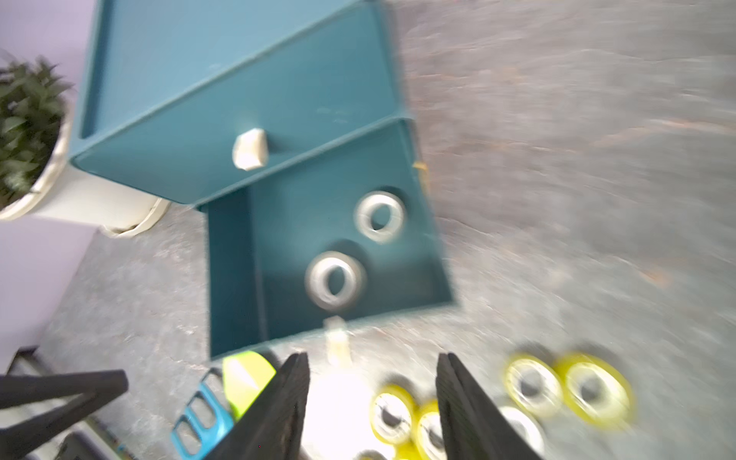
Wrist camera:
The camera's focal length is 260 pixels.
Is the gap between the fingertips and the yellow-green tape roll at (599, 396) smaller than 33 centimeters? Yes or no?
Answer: Yes
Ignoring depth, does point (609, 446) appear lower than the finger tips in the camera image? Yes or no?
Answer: Yes.
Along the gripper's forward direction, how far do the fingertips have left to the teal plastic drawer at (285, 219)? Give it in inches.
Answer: Still 6.9 inches.
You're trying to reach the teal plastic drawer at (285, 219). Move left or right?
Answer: My answer: left.
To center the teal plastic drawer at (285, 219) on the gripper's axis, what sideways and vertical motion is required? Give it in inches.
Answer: Shift 3.5 inches to the left and 1.0 inches down.
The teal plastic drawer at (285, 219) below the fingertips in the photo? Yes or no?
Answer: No.
